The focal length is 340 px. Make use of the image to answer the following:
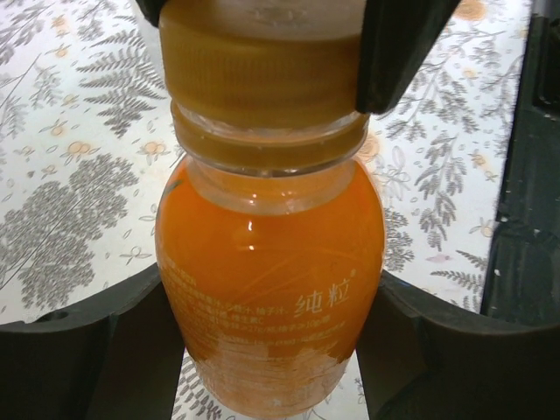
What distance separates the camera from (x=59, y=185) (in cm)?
25.7

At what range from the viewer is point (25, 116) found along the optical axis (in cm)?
28.1

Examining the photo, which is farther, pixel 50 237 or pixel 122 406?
pixel 50 237

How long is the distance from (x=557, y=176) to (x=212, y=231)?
1.078ft

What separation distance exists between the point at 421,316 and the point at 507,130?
0.295m

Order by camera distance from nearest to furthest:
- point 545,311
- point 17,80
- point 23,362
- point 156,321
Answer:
point 23,362 < point 156,321 < point 545,311 < point 17,80

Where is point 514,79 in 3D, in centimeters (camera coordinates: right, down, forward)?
(22.9, -12.7, 32.1)

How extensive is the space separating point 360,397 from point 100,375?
7.23 inches

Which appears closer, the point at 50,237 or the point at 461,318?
the point at 461,318

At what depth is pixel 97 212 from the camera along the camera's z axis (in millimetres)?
250

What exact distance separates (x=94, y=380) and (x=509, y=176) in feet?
1.048

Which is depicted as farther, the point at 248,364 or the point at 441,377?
the point at 248,364

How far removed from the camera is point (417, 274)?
24.1 centimetres

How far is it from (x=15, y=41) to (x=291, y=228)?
38.1 cm

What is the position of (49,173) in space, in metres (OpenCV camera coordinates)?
(-0.172, -0.030, 0.261)

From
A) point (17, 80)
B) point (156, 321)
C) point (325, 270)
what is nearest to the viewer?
point (325, 270)

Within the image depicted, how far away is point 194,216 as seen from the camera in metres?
0.072

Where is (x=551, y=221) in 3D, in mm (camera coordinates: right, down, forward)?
(217, 7, 264)

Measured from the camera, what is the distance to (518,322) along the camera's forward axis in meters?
0.233

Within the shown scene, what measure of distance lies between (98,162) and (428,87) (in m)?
0.292

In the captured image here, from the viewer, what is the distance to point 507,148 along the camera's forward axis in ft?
0.956

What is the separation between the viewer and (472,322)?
72mm

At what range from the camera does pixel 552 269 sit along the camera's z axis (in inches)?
9.80
